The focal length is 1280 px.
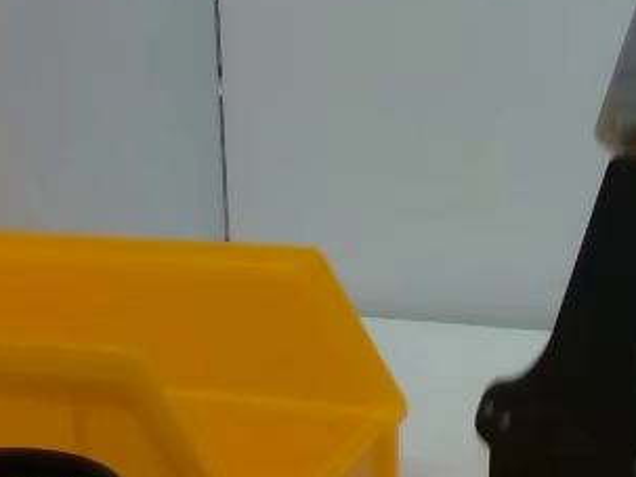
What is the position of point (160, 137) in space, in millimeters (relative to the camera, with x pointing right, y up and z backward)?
(-99, 63, -800)

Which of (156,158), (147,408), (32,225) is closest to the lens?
(147,408)

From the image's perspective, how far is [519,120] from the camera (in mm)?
797

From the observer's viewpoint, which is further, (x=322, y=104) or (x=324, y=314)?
(x=322, y=104)

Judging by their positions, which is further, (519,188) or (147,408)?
(519,188)

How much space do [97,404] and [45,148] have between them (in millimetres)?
327

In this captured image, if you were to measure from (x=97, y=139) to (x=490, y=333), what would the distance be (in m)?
0.270

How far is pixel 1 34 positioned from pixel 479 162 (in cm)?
31.7

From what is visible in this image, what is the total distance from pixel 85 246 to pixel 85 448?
0.150m

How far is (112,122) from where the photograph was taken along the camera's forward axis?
2.446 ft

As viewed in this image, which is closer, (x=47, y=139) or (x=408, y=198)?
(x=47, y=139)

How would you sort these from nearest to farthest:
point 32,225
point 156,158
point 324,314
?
point 324,314, point 32,225, point 156,158

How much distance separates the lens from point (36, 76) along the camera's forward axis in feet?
2.208

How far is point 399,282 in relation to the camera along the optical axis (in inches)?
33.36

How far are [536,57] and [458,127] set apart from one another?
0.066 metres

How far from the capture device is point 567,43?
77.8cm

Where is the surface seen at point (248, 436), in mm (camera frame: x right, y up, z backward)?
(-27, -77, -504)

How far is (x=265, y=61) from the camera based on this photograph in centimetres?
84.6

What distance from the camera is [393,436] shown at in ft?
1.588

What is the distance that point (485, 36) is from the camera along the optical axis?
79.4cm

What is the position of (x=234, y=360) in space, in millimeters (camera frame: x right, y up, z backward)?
(-33, -48, -508)

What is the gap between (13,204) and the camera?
2.170ft

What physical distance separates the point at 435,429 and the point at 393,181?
23.2 centimetres
